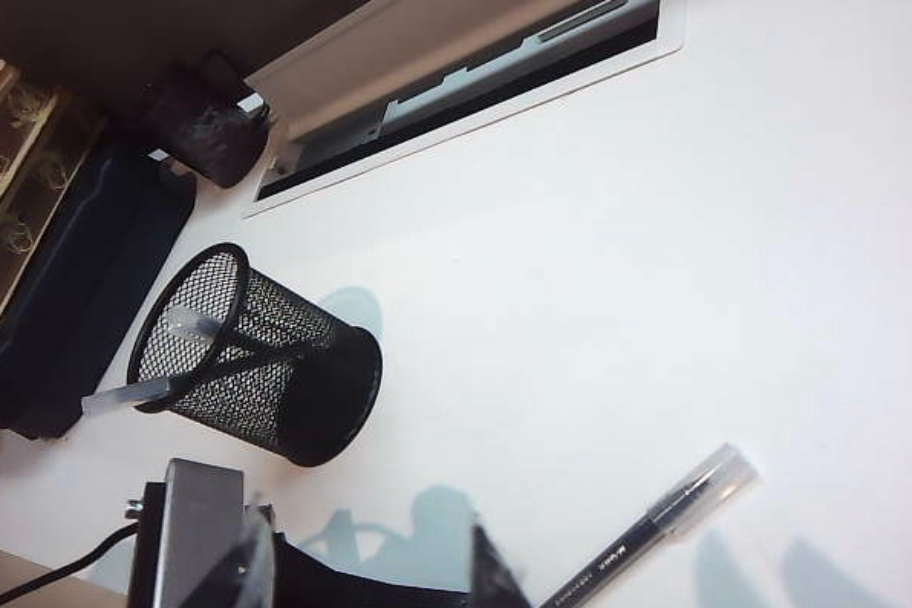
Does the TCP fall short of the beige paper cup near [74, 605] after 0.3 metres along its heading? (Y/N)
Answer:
N
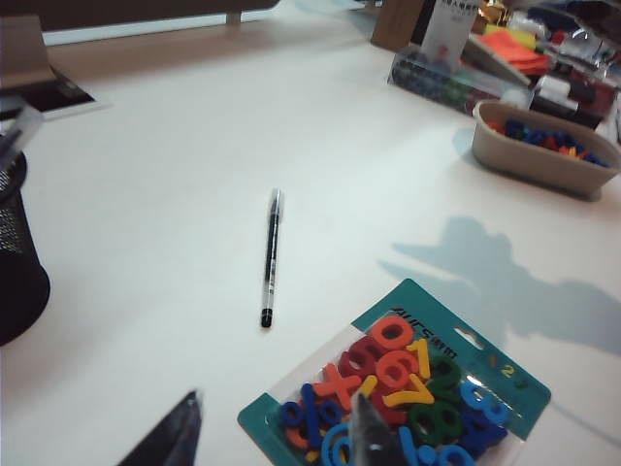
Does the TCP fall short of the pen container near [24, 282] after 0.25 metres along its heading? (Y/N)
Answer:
N
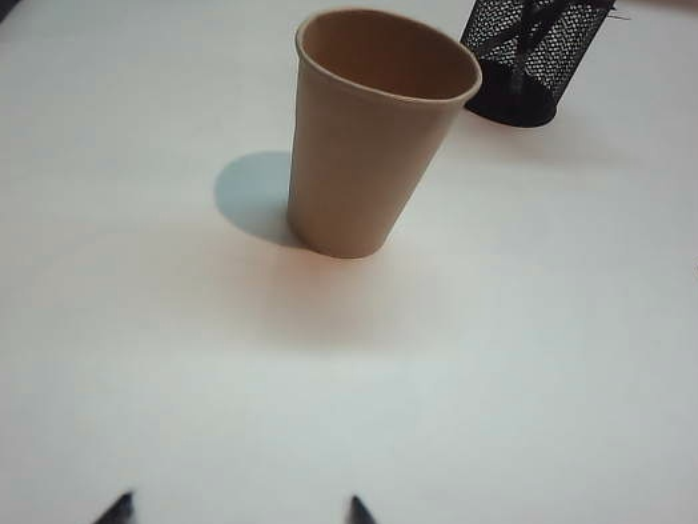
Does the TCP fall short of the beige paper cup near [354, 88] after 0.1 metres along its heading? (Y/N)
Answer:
Y
